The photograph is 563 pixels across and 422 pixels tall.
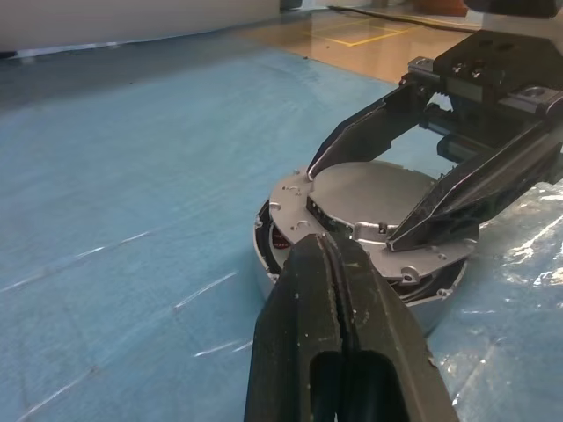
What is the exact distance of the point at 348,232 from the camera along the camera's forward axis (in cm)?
13.6

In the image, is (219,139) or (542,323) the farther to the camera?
(219,139)

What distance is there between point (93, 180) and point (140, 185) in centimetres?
3.7

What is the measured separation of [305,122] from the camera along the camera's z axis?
1.043 feet

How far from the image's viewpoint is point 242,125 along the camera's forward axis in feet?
1.03

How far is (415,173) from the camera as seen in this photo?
0.554ft

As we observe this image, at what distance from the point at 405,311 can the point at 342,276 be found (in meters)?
0.01

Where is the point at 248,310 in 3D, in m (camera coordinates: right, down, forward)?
(-0.015, 0.043, 0.157)

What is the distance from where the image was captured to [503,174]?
0.12 metres

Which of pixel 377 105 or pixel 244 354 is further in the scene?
pixel 377 105

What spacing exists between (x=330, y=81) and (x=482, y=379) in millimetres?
362

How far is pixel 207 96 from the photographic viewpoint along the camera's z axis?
0.38 meters

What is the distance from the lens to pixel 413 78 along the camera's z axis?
173 millimetres

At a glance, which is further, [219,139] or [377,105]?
[219,139]

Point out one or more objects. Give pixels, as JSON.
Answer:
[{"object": "motor housing", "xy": [290, 242]}]

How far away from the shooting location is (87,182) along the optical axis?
0.797ft

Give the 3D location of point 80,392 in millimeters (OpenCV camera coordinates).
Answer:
(-76, 67, 128)

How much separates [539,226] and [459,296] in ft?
0.30
